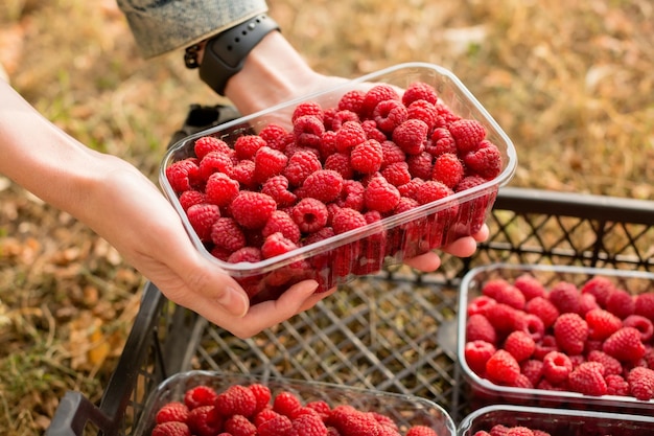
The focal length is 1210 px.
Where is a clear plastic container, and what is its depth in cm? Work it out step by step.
Position in the image: (373, 235)
Edge pixels: (197, 248), (514, 147)
Size in the image = √((514 - 197)² + (248 - 147)²) = 333 px
Real size ≈ 17.8 cm
Depth = focal length · real size / size in the image = 1210 · 17.8 / 333 = 64.7 cm
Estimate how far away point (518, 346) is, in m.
0.722
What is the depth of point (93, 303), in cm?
89.2
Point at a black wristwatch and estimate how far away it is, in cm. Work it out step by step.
Position in the image: (229, 51)
Edge pixels: (200, 75), (271, 18)
Size in the image = √((271 - 200)² + (75 - 18)²) = 91 px
Real size ≈ 5.9 cm
Depth = focal length · real size / size in the image = 1210 · 5.9 / 91 = 78.5 cm
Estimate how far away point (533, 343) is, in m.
0.731
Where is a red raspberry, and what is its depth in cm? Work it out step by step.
Position in the image: (252, 209)
Edge pixels: (231, 210), (276, 207)
Size in the image = √((276 - 231)² + (210 - 207)²) = 45 px
Real size ≈ 2.3 cm
Depth = focal length · real size / size in the image = 1210 · 2.3 / 45 = 61.8 cm
